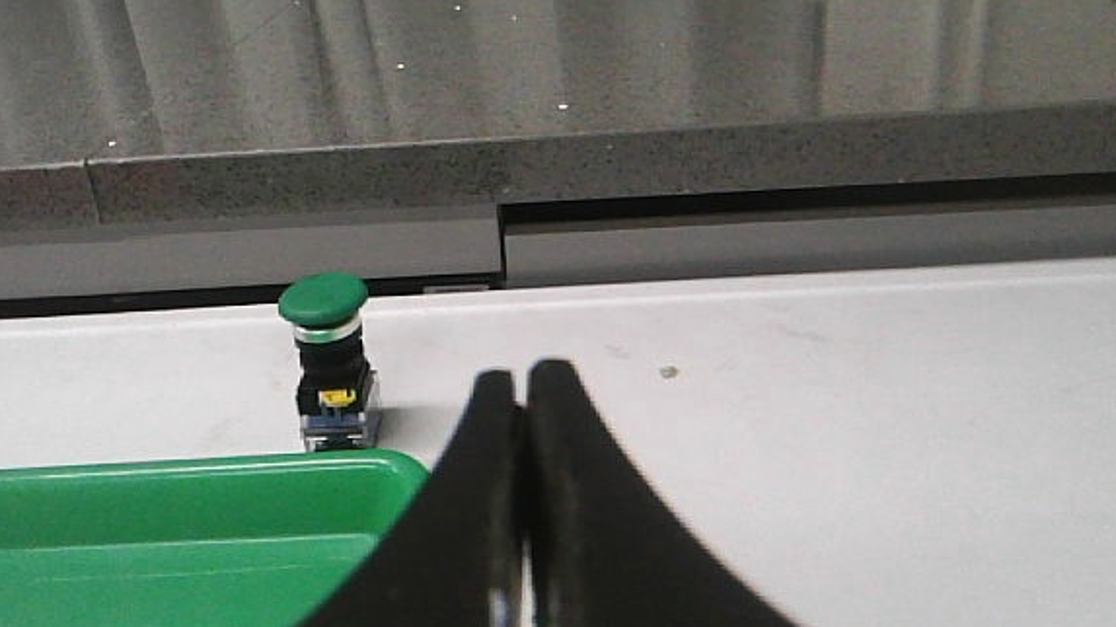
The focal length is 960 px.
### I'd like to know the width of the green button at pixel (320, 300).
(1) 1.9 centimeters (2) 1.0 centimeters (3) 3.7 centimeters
(3) 3.7 centimeters

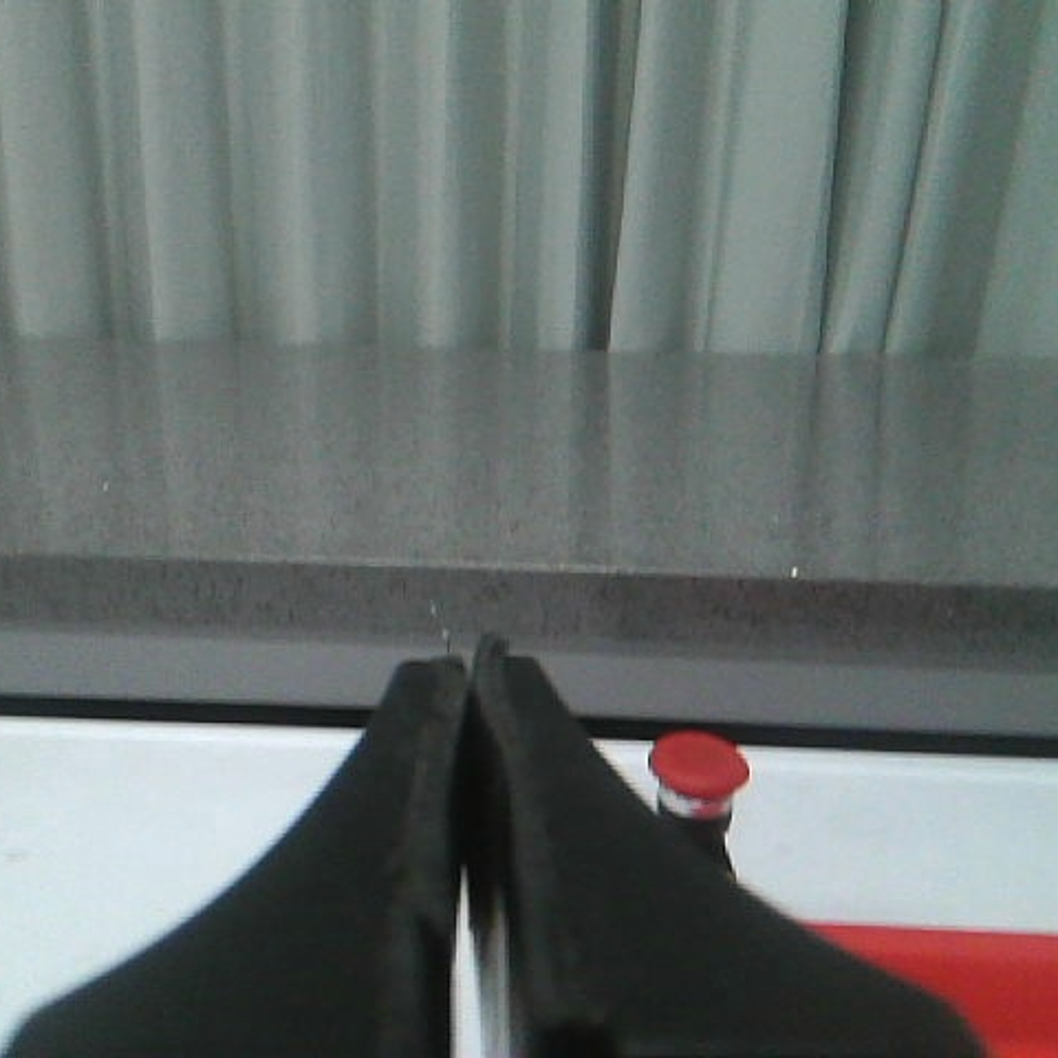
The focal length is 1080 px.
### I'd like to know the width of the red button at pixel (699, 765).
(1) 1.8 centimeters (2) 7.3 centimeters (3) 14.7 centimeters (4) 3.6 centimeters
(4) 3.6 centimeters

